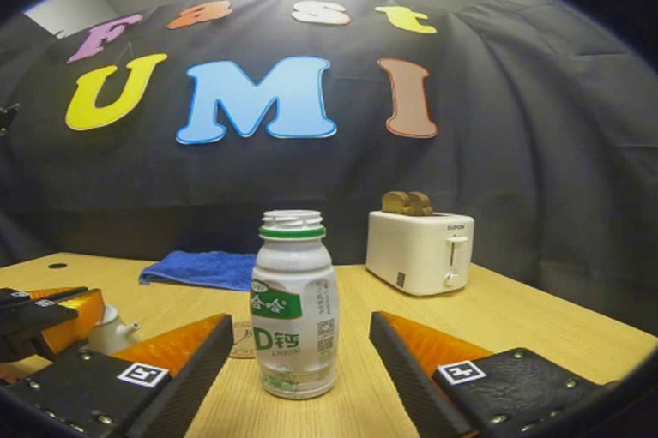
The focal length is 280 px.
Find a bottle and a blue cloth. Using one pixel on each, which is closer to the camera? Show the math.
Bottle: pixel (292, 296), depth ≈ 16.1 cm
Blue cloth: pixel (216, 268), depth ≈ 53.0 cm
Compare the depths: 16.1 < 53.0
Answer: bottle
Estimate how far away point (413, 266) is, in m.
0.406
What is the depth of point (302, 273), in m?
0.162
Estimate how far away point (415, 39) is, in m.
0.523
